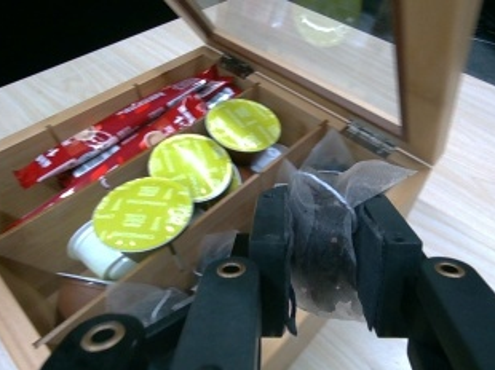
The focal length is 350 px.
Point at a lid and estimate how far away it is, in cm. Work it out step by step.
Location: (141, 214)
Edge pixels: (98, 236), (188, 191)
Apparent size = √((188 - 98)² + (236 - 191)²) = 101 px
Actual size ≈ 5.2 cm
Depth = focal length · actual size / apparent size = 350 · 5.2 / 101 = 18.0 cm
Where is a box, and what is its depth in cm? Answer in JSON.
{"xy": [324, 77], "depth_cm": 23.3}
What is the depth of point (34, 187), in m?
0.253
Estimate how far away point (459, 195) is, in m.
0.312
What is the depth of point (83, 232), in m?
0.208
